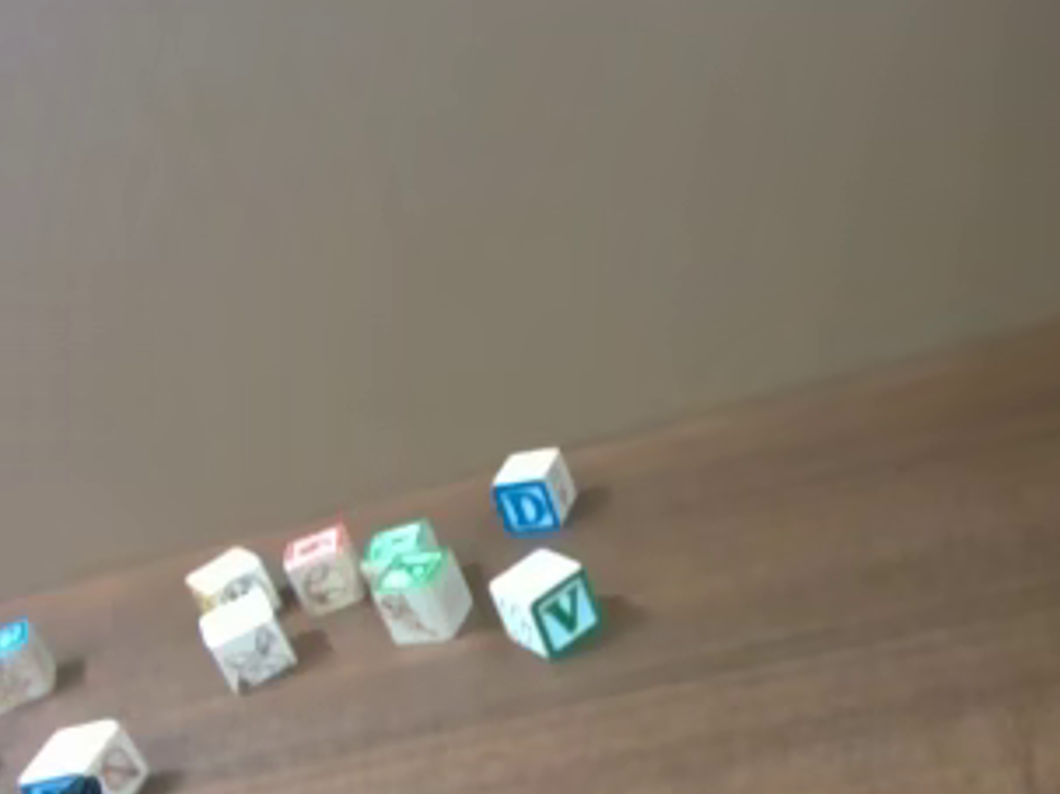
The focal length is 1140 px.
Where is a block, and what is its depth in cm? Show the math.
Pixel: (92, 750)
Endpoints: (38, 755), (145, 776)
Size in the image = sqrt((145 - 38)^2 + (776 - 755)^2) = 109 px
True size: about 4.0 cm
Depth = focal length * true size / size in the image = 1140 * 4.0 / 109 = 41.8 cm
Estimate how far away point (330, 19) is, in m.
0.543
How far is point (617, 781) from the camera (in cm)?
38.1
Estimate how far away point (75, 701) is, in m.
0.538
